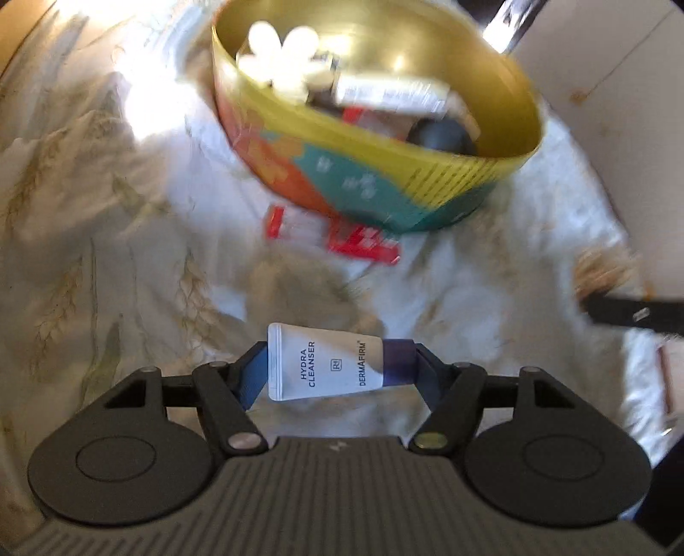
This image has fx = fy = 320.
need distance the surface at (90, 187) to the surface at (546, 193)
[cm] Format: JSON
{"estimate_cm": 39.5}
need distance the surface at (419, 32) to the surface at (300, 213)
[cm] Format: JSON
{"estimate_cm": 26.8}
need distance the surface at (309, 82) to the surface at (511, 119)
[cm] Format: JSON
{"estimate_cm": 19.0}
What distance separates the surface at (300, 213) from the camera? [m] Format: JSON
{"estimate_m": 0.200}
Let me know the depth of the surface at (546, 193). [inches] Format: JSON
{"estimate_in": 10.8}
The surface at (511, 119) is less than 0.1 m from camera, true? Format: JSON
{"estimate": false}
